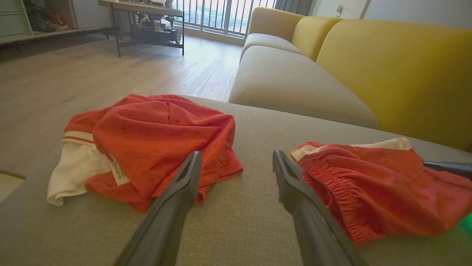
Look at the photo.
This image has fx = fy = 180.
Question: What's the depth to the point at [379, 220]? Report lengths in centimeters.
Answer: Around 18.3cm.

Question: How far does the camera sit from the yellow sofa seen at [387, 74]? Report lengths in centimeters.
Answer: The depth is 72.1cm.

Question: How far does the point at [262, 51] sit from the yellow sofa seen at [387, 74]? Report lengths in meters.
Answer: Around 0.751m, point to point.

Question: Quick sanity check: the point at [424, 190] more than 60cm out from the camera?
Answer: No

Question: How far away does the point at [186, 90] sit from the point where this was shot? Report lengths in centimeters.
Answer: Maybe 139.7cm.

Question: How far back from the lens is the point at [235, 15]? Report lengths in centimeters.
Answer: It's roughly 345.4cm from the lens.

